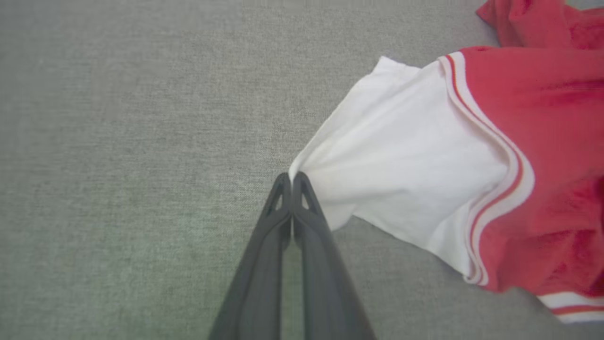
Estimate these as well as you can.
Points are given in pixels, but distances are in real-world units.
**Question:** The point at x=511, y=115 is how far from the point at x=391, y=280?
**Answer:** The distance of the point at x=391, y=280 from the point at x=511, y=115 is about 5.1 inches.

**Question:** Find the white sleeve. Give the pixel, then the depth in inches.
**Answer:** x=401, y=161, 5.5 inches

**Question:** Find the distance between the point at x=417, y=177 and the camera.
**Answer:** Judging by eye, the point at x=417, y=177 is 5.3 inches from the camera.

